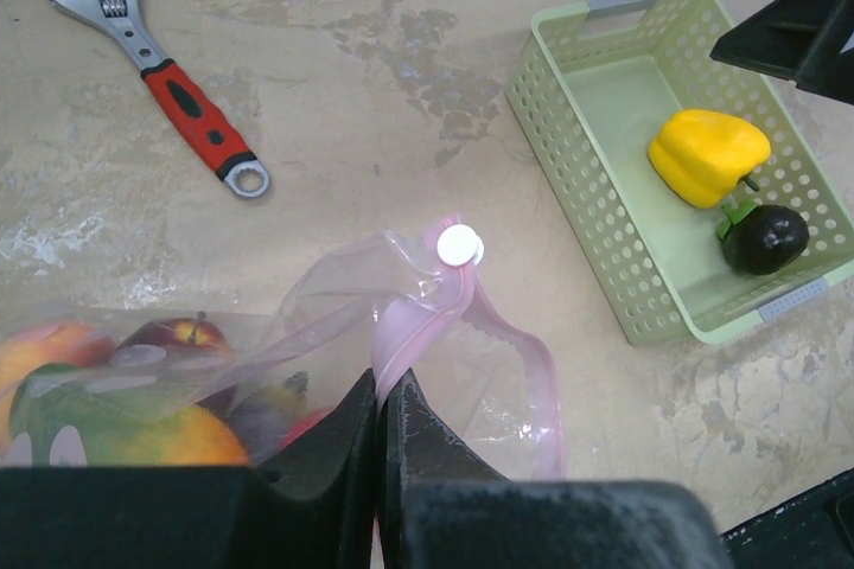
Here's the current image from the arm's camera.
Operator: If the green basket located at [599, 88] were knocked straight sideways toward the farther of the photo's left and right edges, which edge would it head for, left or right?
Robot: left
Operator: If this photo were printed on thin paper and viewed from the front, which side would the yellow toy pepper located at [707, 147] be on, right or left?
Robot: right
